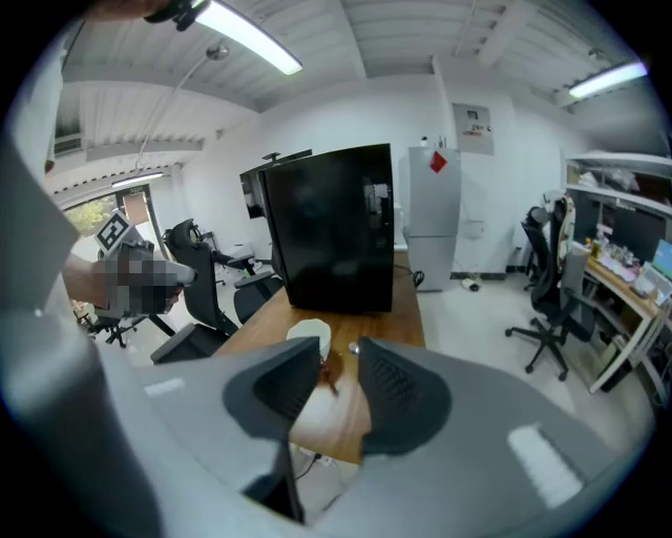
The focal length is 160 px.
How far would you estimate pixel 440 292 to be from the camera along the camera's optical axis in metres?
1.632

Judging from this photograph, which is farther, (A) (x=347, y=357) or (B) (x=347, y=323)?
(B) (x=347, y=323)

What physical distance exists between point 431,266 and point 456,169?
99.2 cm

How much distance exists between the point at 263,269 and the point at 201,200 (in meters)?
2.455

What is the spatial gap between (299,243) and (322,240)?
0.247ft

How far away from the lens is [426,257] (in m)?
1.533

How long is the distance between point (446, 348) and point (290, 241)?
1351mm

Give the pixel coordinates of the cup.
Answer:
(309, 333)

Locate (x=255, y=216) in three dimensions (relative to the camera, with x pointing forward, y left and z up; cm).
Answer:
(212.8, 122.0, 69.5)

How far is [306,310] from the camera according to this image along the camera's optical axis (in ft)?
1.861

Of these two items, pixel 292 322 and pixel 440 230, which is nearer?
pixel 292 322

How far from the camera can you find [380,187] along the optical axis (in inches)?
13.18

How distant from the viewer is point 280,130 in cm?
186.0

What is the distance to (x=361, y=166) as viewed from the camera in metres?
0.325

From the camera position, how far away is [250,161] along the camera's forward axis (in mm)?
2191

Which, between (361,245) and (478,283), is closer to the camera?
(361,245)

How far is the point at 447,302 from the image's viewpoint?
57.74 inches

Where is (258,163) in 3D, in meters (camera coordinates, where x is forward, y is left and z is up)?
(2.162, 1.296, 1.643)

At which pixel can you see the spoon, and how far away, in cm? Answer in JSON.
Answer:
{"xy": [354, 347], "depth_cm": 39.6}
